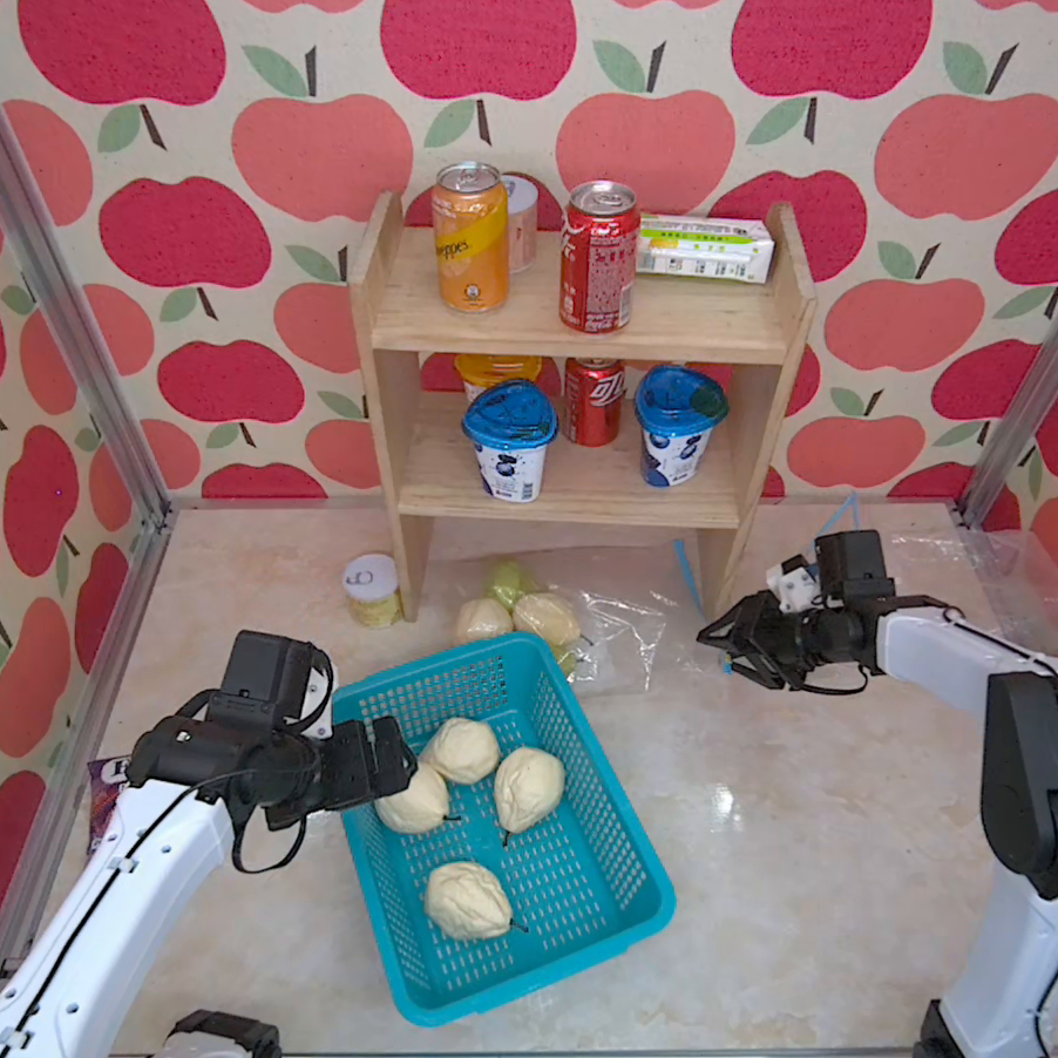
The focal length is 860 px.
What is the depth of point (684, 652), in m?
0.992
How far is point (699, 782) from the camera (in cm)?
96.5
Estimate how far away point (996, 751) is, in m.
0.559
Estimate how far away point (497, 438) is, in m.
0.867
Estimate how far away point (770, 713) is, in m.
1.019
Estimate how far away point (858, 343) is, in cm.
107.8
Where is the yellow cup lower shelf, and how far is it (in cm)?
(476, 373), 93.2 cm
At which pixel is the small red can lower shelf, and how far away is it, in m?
(591, 391), 0.922 m
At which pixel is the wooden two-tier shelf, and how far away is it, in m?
(597, 489), 0.955 m
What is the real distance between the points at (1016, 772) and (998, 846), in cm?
6.0
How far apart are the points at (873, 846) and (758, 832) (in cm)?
12.0
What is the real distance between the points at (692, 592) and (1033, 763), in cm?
60.9
